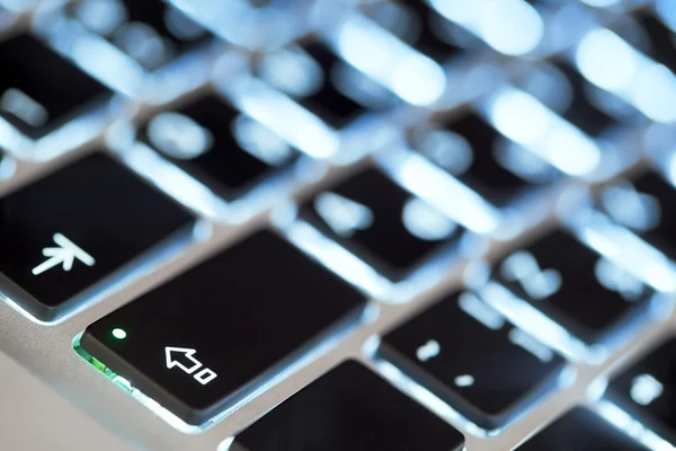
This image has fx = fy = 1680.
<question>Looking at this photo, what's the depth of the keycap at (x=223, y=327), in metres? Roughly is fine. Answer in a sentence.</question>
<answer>The keycap at (x=223, y=327) lies at roughly 0.15 m from the camera.</answer>
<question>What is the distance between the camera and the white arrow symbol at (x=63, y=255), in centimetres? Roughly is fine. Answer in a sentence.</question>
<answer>The camera sees the white arrow symbol at (x=63, y=255) at a depth of 15 cm.</answer>
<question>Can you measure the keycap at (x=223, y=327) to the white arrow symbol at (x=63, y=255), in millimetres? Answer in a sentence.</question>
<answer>The vector from the keycap at (x=223, y=327) to the white arrow symbol at (x=63, y=255) has a length of 16 mm.</answer>
